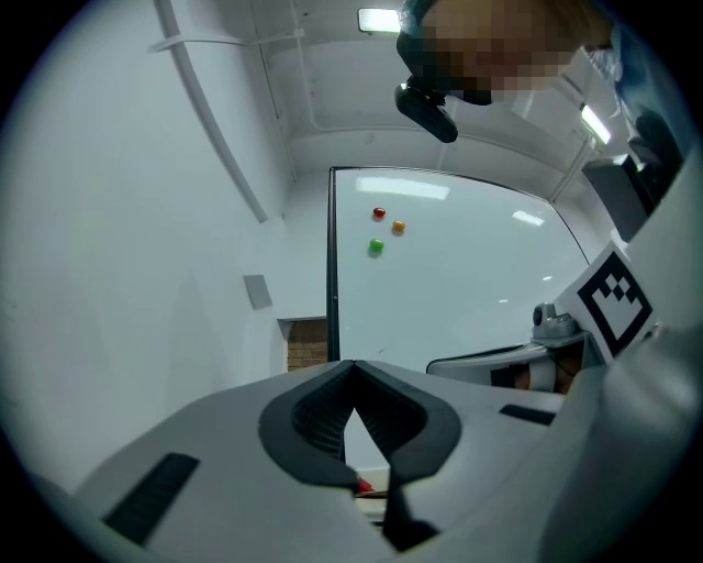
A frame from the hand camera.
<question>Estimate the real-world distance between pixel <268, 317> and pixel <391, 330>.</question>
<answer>Roughly 89.4 cm.</answer>
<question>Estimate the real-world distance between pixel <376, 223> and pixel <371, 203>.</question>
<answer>Roughly 7.2 cm.</answer>
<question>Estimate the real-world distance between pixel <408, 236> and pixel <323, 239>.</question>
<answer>Roughly 99.2 cm.</answer>
